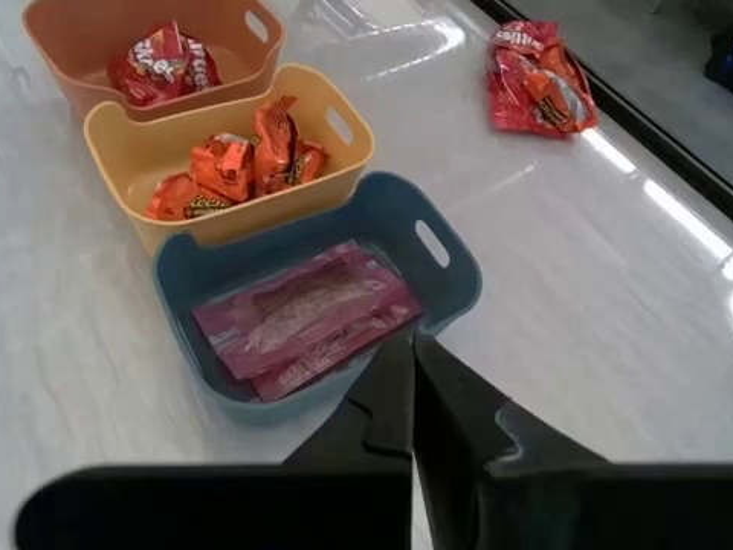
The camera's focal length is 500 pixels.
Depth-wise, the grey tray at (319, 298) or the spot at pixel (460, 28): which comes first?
the grey tray at (319, 298)
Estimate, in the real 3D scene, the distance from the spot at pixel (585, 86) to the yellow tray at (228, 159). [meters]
0.352 m
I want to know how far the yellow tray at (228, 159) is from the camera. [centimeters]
30.6 cm
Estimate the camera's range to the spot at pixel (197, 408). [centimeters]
26.0 cm
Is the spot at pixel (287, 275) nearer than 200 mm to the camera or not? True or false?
false
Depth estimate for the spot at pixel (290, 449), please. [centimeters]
25.8 cm
